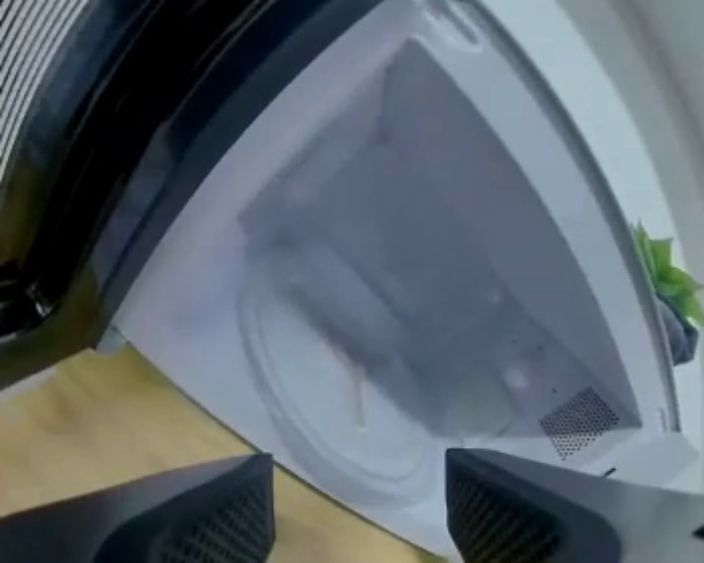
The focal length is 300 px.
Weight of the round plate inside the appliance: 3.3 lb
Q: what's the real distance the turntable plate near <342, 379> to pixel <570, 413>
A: Around 200 mm
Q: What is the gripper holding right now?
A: The gripper isn't holding anything; its fingers are open and empty.
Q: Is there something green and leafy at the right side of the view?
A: Yes, a bit of green, leafy plant shows at the right edge.
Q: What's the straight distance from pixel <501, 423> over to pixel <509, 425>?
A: Around 10 mm
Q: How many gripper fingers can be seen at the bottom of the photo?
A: Two.
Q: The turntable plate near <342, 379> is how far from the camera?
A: Around 250 mm
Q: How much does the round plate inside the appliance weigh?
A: The round plate weighs 3.3 lb.
